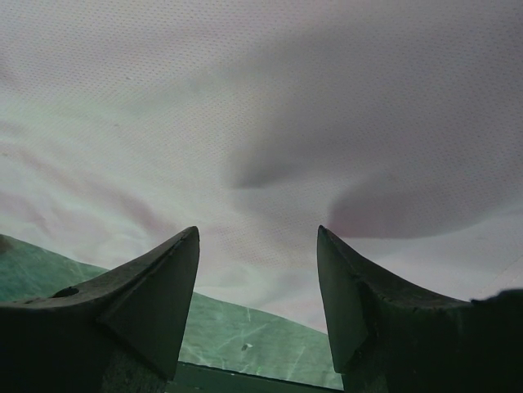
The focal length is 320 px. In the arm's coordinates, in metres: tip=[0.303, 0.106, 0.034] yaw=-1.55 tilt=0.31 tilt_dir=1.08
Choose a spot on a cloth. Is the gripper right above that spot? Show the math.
Cloth: pixel (255, 123)
Spot straight below the gripper: (269, 204)
Error right in the image ≈ -0.005 m
Error up in the image ≈ 0.045 m
Image right, in the arm's axes = (cos(yaw), sin(yaw)) = (cos(-1.55), sin(-1.55)) = (0.021, -1.000)
Image up, in the arm's axes = (-sin(yaw), cos(yaw)) = (1.000, 0.021)
Move = error right × image right + error up × image up = -0.005 × (0.021, -1.000) + 0.045 × (1.000, 0.021) = (0.045, 0.006) m
Goal = tip + move = (0.303, 0.106) + (0.045, 0.006) = (0.348, 0.112) m
Length of the move = √(0.045² + 0.006²) = 0.045 m
Lined up (within 0.02 m)? 0.045 ≥ 0.02, so no
